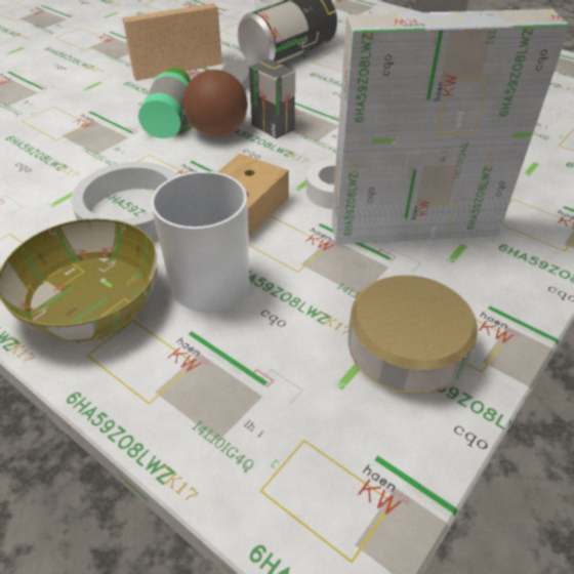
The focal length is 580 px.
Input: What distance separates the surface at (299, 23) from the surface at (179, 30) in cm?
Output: 14.5 cm
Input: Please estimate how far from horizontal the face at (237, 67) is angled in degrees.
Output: 0°
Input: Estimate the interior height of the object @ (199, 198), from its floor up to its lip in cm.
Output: 8.0 cm
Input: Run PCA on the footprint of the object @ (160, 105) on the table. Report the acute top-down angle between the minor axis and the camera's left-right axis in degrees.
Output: 4°
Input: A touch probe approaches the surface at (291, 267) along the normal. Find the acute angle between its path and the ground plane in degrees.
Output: 90°
